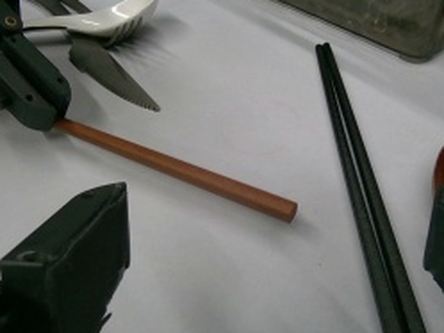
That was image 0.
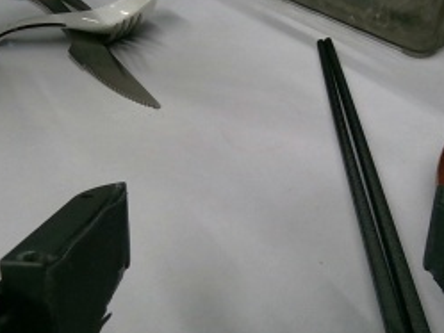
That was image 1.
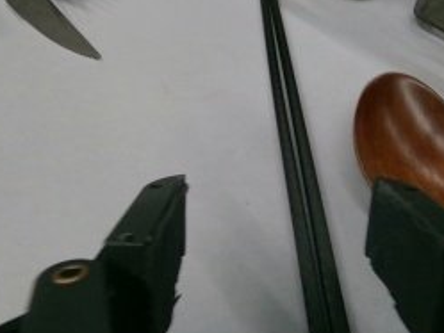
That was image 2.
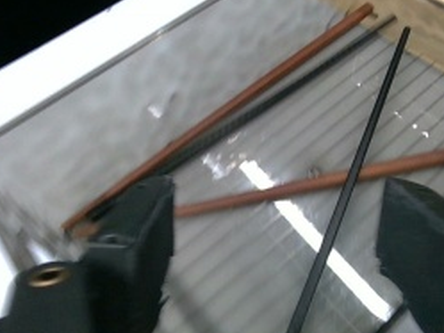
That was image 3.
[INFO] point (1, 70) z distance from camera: 0.306 m
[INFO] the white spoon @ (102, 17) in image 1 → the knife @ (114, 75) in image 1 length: 0.055 m
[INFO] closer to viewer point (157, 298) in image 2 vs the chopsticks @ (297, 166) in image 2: point (157, 298) in image 2
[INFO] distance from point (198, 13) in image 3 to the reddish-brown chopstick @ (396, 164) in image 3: 0.130 m
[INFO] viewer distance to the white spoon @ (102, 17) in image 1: 0.263 m
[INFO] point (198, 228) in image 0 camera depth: 0.155 m
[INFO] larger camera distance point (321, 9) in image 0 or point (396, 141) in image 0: point (321, 9) in image 0
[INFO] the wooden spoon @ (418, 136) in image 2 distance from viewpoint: 0.134 m
